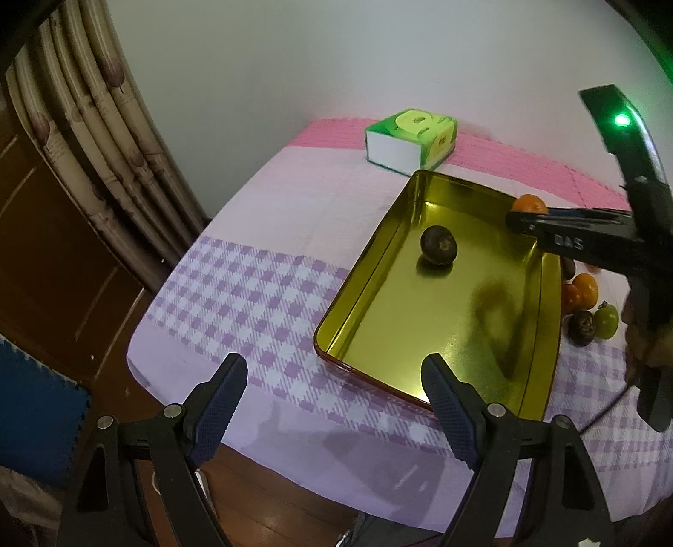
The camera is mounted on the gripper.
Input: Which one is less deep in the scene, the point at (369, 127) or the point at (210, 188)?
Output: The point at (369, 127)
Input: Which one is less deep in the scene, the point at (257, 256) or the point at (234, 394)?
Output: The point at (234, 394)
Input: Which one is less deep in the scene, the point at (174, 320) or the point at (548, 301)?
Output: The point at (548, 301)
